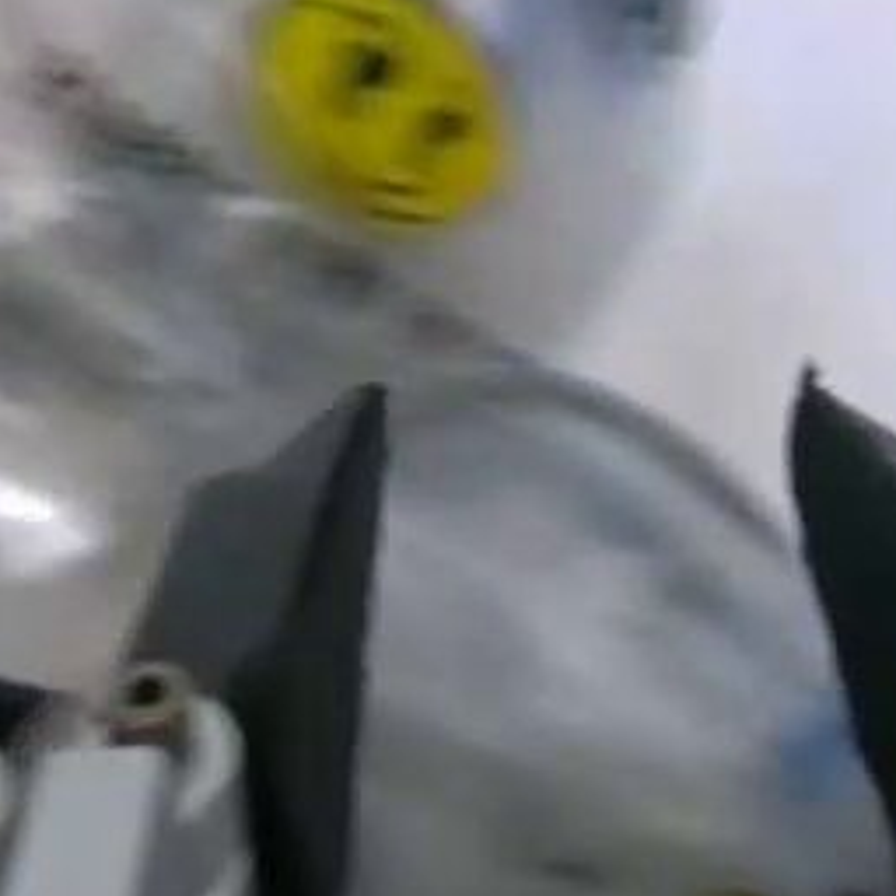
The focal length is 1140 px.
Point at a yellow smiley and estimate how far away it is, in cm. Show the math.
Location: (379, 96)
Edges: (257, 98), (498, 98)
Size in the image = 498 - 257 = 241 px
Real size ≈ 9.1 cm
Distance = focal length × real size / size in the image = 1140 × 9.1 / 241 = 43.0 cm
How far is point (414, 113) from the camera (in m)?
0.41
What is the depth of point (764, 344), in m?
0.64
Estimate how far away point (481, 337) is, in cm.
51.2
